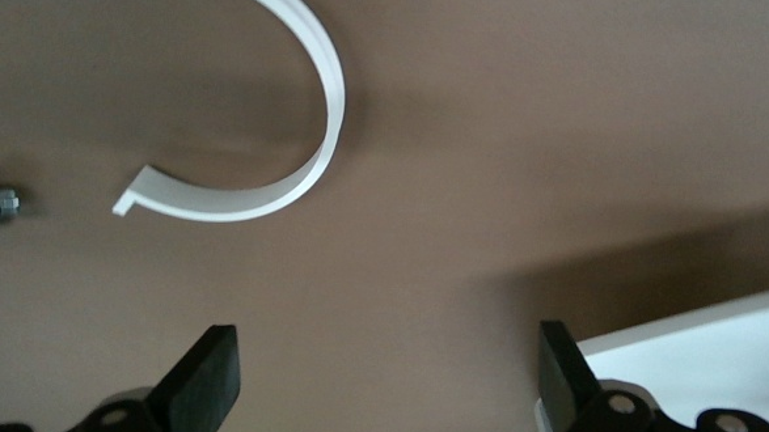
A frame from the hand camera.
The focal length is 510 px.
how far left right up down to get on the white curved plastic strip at (333, 90)
Give it in m. left: 0.04 metres; up: 0.08 metres
How much reach is still needed along the approach axis to get level with the white curved plastic strip at (333, 90)? Give it in m. ~0.13 metres
